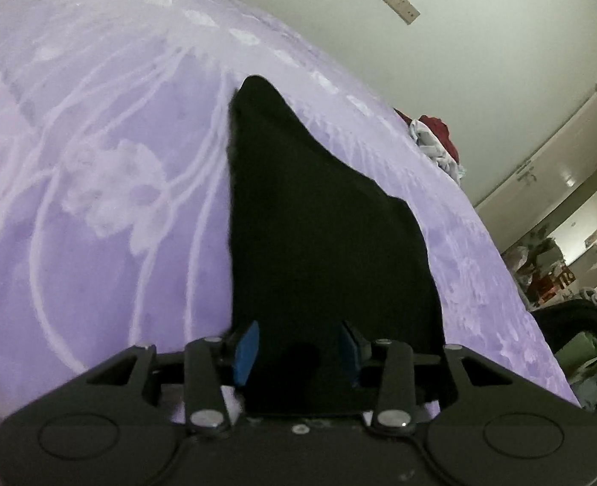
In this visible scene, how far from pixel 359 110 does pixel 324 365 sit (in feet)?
1.843

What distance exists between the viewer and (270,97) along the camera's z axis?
0.310m

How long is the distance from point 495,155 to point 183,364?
231.7cm

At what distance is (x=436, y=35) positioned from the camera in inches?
48.93

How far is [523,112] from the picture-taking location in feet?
5.137

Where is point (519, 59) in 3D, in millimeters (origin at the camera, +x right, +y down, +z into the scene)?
(1295, -1096, 1291)

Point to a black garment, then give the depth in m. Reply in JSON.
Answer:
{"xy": [320, 249], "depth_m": 0.207}

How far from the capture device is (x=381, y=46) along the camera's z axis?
1.295 m

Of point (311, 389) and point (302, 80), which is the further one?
point (302, 80)

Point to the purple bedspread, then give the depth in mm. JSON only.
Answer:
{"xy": [82, 228], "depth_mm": 123}

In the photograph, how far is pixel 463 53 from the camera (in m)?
1.308

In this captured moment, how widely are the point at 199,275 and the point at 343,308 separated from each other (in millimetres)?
87

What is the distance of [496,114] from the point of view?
5.219 feet

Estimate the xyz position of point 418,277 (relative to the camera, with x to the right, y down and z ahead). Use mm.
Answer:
(103, 29, 258)

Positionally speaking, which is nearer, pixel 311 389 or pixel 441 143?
pixel 311 389

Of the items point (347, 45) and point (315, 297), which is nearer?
point (315, 297)

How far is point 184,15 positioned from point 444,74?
149.4cm

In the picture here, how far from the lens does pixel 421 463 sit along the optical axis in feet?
0.146

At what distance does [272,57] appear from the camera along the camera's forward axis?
489 millimetres
